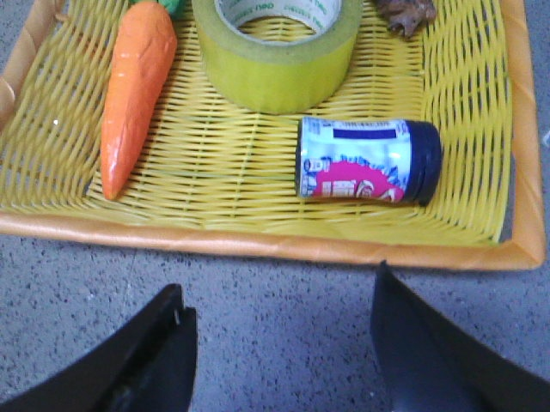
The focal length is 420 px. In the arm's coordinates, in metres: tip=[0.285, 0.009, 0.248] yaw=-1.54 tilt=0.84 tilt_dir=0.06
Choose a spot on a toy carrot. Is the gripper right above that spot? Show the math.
Toy carrot: pixel (143, 51)
Going straight down, the gripper lands at: (291, 366)
Offset right in the image ≈ -0.090 m
Offset up in the image ≈ 0.191 m
Image right, in the arm's axes = (cos(yaw), sin(yaw)) = (cos(-1.54), sin(-1.54)) = (0.031, -1.000)
Image up, in the arm's axes = (-sin(yaw), cos(yaw)) = (1.000, 0.031)
Move = offset right × image right + offset up × image up = -0.090 × (0.031, -1.000) + 0.191 × (1.000, 0.031) = (0.188, 0.096) m
Target = tip + move = (0.285, 0.009) + (0.188, 0.096) = (0.473, 0.105) m
Length of the move = √(0.188² + 0.096²) = 0.211 m
Lined up (within 0.02 m)? 0.211 ≥ 0.02, so no
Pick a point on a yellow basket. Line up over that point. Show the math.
Yellow basket: pixel (210, 188)
Going straight down, the gripper lands at: (291, 366)
Offset right in the image ≈ -0.048 m
Offset up in the image ≈ 0.107 m
Image right, in the arm's axes = (cos(yaw), sin(yaw)) = (cos(-1.54), sin(-1.54)) = (0.031, -1.000)
Image up, in the arm's axes = (-sin(yaw), cos(yaw)) = (1.000, 0.031)
Move = offset right × image right + offset up × image up = -0.048 × (0.031, -1.000) + 0.107 × (1.000, 0.031) = (0.106, 0.051) m
Target = tip + move = (0.285, 0.009) + (0.106, 0.051) = (0.391, 0.060) m
Length of the move = √(0.106² + 0.051²) = 0.118 m
Lined up to begin with (within 0.02 m)? 0.118 ≥ 0.02, so no
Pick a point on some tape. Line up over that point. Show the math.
Tape: pixel (276, 77)
Going straight down, the gripper lands at: (291, 366)
Offset right in the image ≈ -0.003 m
Offset up in the image ≈ 0.161 m
Image right, in the arm's axes = (cos(yaw), sin(yaw)) = (cos(-1.54), sin(-1.54)) = (0.031, -1.000)
Image up, in the arm's axes = (-sin(yaw), cos(yaw)) = (1.000, 0.031)
Move = offset right × image right + offset up × image up = -0.003 × (0.031, -1.000) + 0.161 × (1.000, 0.031) = (0.161, 0.008) m
Target = tip + move = (0.285, 0.009) + (0.161, 0.008) = (0.446, 0.017) m
Length of the move = √(0.161² + 0.008²) = 0.161 m
Lined up to begin with (within 0.02 m)? 0.161 ≥ 0.02, so no
